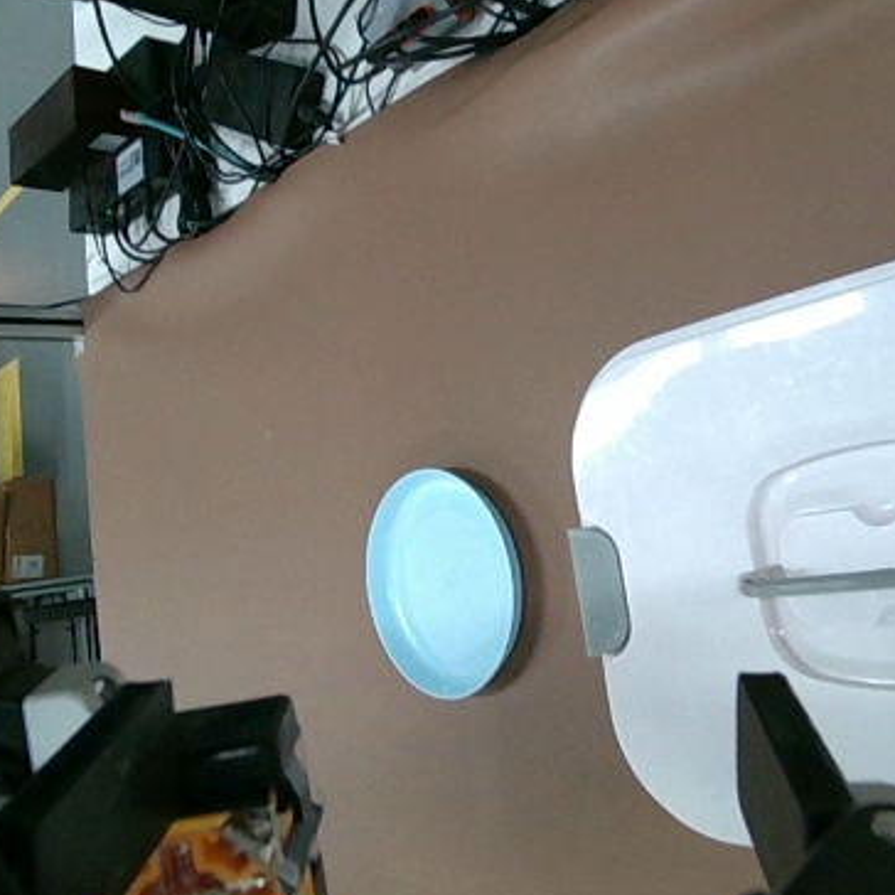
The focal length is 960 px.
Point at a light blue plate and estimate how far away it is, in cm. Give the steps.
Pixel: (446, 588)
Edges: (443, 470), (443, 697)
Size in the image = 697 - 470 = 227 px
True size ≈ 18.0 cm
Distance = focal length · true size / size in the image = 960 · 18.0 / 227 = 76.1 cm
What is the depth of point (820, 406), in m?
0.405
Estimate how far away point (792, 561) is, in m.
0.412
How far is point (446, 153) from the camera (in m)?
0.807
